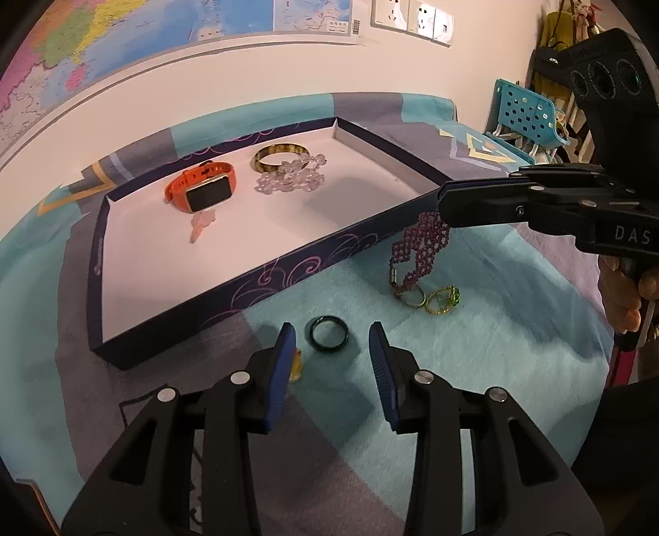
Input: Determine whether pixel x=240, y=65 is positioned at a distance of less than 10 cm from the camera.
Output: no
Input: How far is pixel x=419, y=419 to pixel x=495, y=355?
Output: Pixel x=419, y=419 and pixel x=495, y=355 sit about 10.5 cm from each other.
Input: Tell me which of pixel x=495, y=355 and pixel x=284, y=184 is more distant from the lens.
Output: For pixel x=495, y=355 versus pixel x=284, y=184, the deeper object is pixel x=284, y=184.
Input: Would you say pixel x=327, y=441 or pixel x=464, y=328 is farther from the camera?
Output: Looking at pixel x=327, y=441 and pixel x=464, y=328, the one further back is pixel x=464, y=328.
Input: Which of these two is further from the camera: pixel x=419, y=419, pixel x=329, y=55?
Output: For pixel x=419, y=419 versus pixel x=329, y=55, the deeper object is pixel x=329, y=55.
